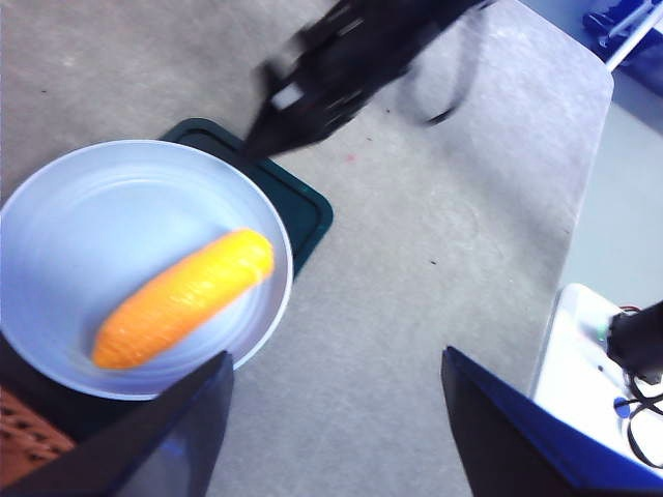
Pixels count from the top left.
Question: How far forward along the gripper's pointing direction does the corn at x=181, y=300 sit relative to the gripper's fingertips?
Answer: roughly 0.186 metres

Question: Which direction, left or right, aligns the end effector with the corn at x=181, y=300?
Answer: left

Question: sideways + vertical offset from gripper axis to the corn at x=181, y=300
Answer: 0.109 metres left, 0.076 metres down

